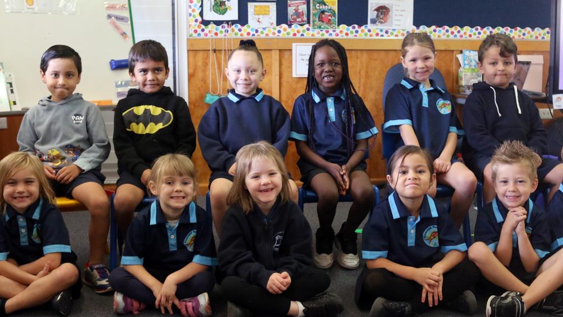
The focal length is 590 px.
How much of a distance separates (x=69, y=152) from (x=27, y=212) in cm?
47

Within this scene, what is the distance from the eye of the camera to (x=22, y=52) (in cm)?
299

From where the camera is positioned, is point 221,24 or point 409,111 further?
point 221,24

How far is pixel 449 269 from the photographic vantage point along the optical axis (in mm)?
1964

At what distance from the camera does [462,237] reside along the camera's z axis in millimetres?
2040

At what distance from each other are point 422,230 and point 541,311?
0.47 m

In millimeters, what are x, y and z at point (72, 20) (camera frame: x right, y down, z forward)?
(-1080, -715, 3129)

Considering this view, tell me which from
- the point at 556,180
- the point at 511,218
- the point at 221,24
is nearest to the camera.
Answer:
the point at 511,218

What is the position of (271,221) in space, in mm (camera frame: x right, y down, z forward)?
(-33, 211, 2001)

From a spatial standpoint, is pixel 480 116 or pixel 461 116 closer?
pixel 480 116

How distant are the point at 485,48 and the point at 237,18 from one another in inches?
61.5

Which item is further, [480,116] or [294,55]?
[294,55]

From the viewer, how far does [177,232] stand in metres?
2.04

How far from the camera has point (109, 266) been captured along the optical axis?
2341 mm

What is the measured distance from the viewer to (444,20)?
3.83 m

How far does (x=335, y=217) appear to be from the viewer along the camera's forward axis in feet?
11.1

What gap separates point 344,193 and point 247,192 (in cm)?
54

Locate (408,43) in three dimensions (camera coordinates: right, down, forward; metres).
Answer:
(0.58, -0.52, 2.69)

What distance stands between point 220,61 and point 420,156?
1.94 m

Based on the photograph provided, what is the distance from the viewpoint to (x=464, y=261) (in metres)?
1.98

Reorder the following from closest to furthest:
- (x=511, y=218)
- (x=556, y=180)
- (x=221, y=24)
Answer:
1. (x=511, y=218)
2. (x=556, y=180)
3. (x=221, y=24)

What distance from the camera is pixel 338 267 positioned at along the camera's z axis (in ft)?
8.19

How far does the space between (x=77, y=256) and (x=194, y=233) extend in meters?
0.87
